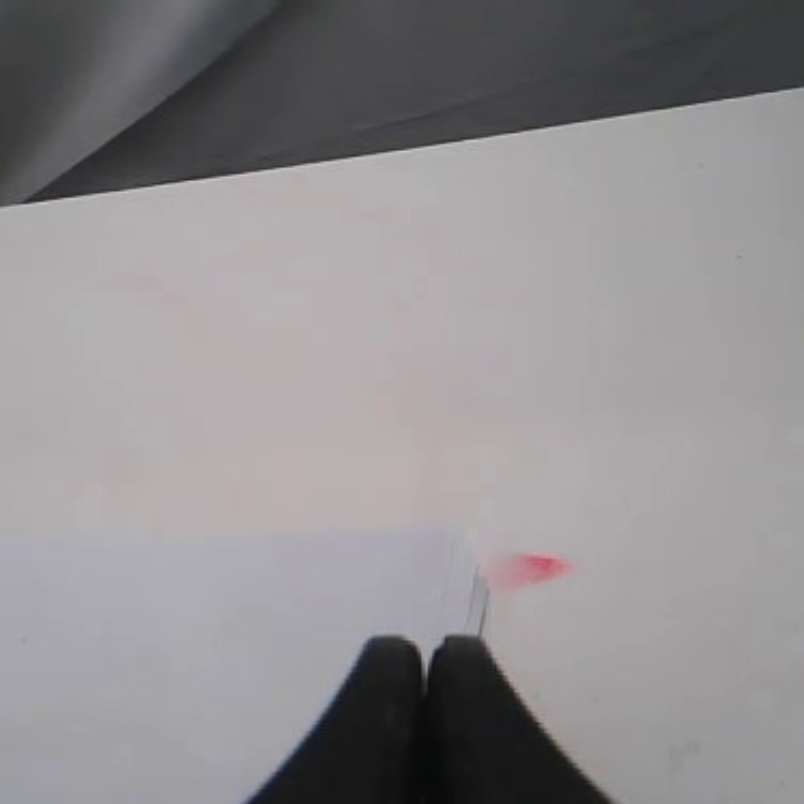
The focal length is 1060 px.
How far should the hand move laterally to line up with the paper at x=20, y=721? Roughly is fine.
16 centimetres to the left

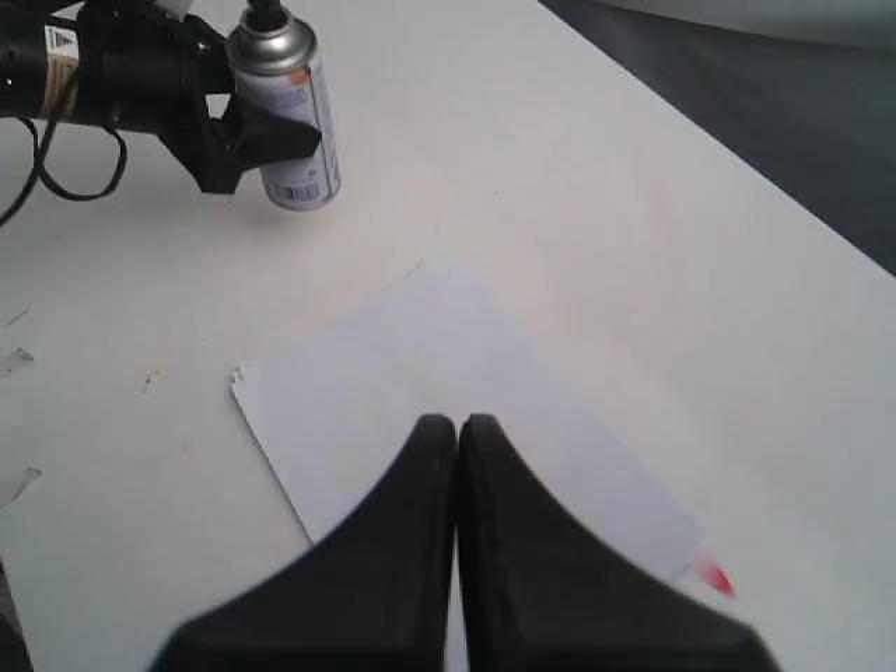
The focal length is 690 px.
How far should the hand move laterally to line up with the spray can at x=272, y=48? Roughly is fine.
12 centimetres to the left

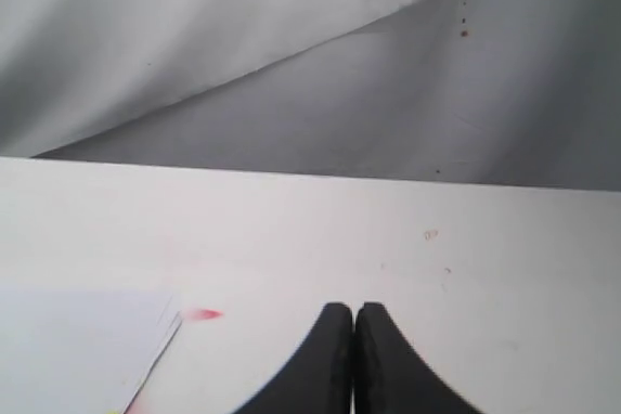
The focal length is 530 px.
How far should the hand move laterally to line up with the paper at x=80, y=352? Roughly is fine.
21 centimetres to the left

